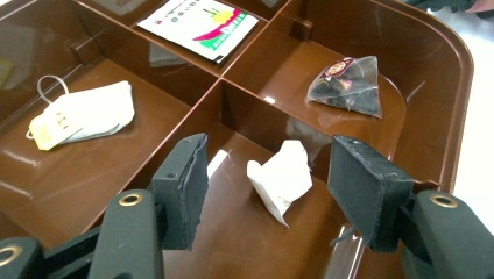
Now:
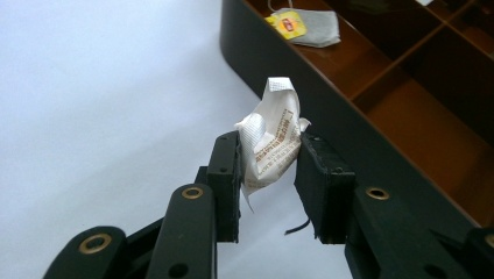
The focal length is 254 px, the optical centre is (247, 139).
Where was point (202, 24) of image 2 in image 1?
out of view
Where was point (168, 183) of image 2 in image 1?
out of view
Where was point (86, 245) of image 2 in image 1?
on the gripper
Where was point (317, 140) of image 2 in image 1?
on the gripper
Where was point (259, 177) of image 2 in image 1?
moved
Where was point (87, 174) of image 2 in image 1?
out of view
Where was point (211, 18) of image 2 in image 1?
out of view
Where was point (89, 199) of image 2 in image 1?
out of view
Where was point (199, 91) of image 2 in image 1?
out of view
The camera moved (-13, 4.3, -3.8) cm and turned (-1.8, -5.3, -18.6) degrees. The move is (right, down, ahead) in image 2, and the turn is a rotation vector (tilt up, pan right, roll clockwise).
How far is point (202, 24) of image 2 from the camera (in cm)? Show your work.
In image 1: out of view, so can't triangulate
Estimated depth ≈ 21.4 cm
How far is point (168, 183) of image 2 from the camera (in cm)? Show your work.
In image 1: out of view, so can't triangulate
Estimated depth ≈ 15.9 cm
